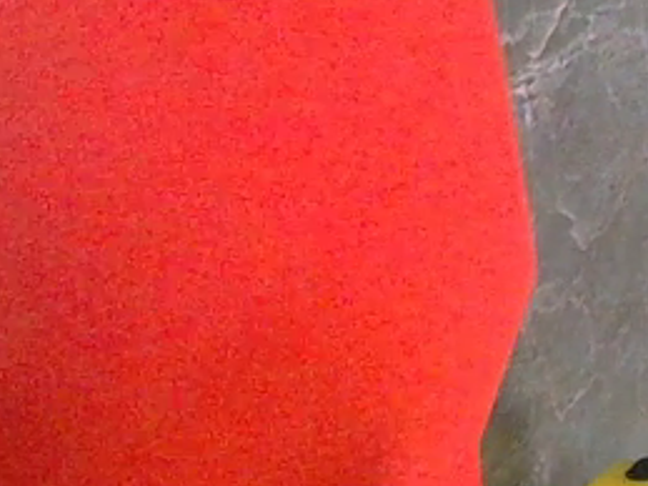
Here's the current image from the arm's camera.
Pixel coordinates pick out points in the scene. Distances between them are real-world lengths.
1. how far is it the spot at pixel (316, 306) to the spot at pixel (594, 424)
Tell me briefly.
Approximately 9.0 cm.
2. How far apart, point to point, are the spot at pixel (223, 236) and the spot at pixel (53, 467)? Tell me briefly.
It comes to 1.9 cm.
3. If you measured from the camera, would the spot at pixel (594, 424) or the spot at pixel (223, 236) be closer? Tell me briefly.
Going with the spot at pixel (223, 236).
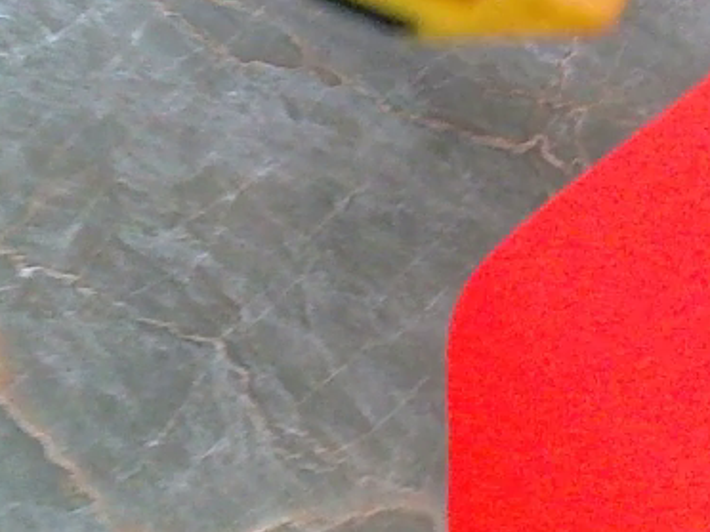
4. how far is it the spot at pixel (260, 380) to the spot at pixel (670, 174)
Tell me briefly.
Approximately 10.4 cm.
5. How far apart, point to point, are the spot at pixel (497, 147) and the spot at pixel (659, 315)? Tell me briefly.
It comes to 6.0 cm.
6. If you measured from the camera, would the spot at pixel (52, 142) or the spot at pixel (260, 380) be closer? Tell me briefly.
Going with the spot at pixel (260, 380).
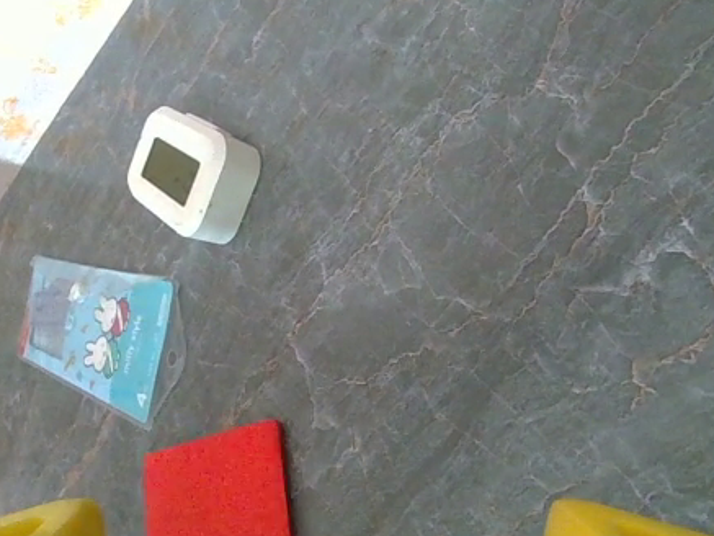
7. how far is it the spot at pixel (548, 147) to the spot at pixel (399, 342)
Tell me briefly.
Approximately 8.7 cm.
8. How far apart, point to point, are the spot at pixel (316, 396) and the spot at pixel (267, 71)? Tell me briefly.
It comes to 17.4 cm.
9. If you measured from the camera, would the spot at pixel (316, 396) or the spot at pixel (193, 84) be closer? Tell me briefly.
Going with the spot at pixel (316, 396).
